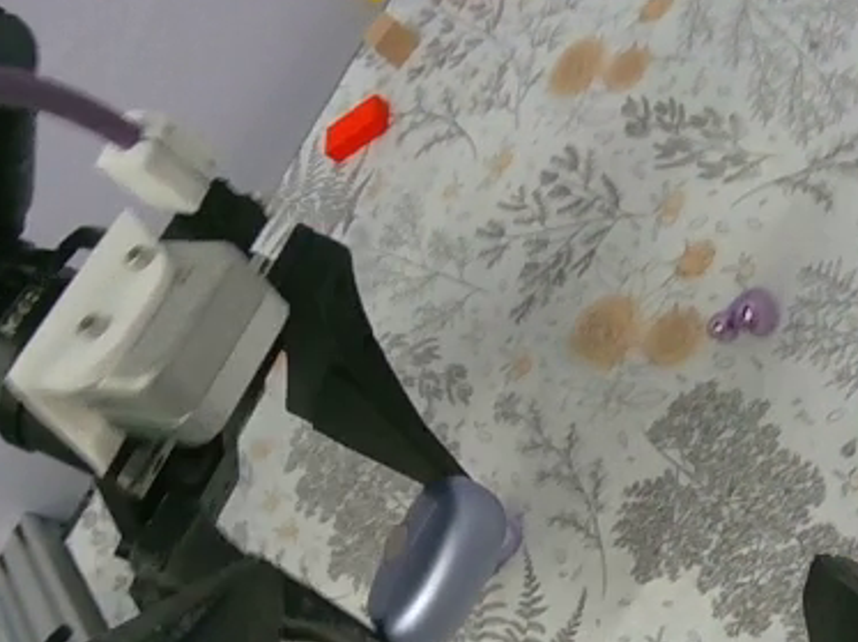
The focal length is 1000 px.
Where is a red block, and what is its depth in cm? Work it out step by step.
Position in the image: (357, 127)
Endpoints: (324, 150), (389, 107)
Apparent span = √((389 − 324)² + (150 − 107)²) = 78 px
True span ≈ 5.6 cm
Depth = focal length × true span ÷ apparent span = 1000 × 5.6 ÷ 78 = 71.8 cm
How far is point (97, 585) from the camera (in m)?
0.71
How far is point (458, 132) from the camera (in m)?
0.62
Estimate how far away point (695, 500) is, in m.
0.41
